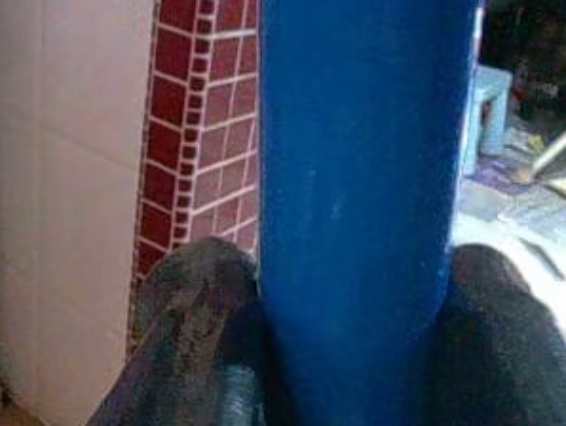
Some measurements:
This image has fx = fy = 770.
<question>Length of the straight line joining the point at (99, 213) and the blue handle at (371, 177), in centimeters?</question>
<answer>I get 91.5cm.</answer>
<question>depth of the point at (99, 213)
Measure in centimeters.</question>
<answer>It's roughly 95.4cm from the lens.</answer>
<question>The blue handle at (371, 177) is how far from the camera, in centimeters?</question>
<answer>It's 7.0cm away.</answer>
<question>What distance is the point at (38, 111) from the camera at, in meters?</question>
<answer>Depth: 0.972m.</answer>
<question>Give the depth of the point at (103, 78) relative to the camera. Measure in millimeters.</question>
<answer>Estimated at 886mm.</answer>
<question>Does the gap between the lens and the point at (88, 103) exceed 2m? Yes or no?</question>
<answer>No</answer>
